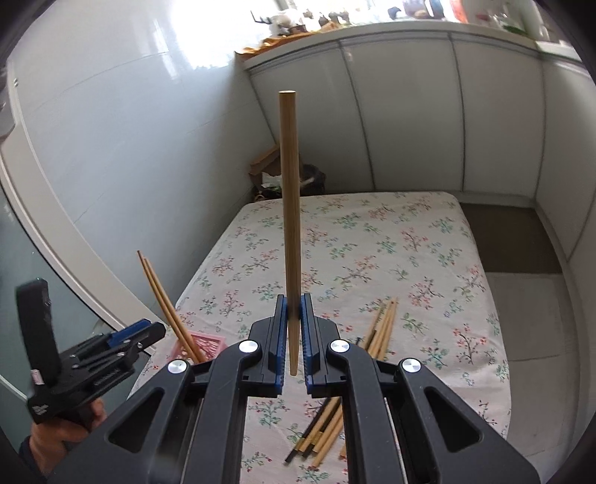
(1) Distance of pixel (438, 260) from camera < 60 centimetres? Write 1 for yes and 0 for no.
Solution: 1
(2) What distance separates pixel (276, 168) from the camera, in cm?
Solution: 84.8 centimetres.
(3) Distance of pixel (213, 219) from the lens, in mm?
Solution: Approximately 703 millimetres.
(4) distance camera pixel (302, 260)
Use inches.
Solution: 17.5 inches, roughly.
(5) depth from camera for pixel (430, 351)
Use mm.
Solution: That's 242 millimetres.
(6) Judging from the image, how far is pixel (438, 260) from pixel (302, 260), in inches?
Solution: Just about 10.0 inches.
